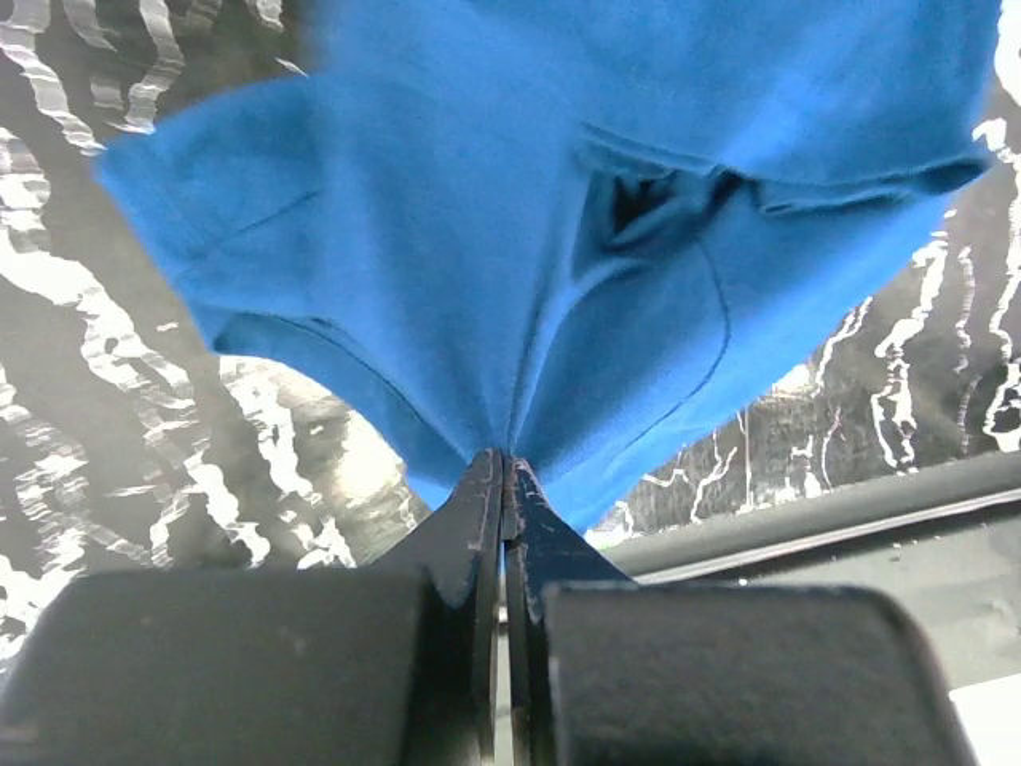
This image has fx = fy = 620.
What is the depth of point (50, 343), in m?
0.242
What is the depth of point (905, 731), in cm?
3.0
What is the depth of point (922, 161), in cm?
20.9
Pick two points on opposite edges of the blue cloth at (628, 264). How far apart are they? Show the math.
Physical size ≈ 27.3 cm
Endpoints: (158, 264), (902, 264)
Size in pixels = 902 − 158 = 744 px
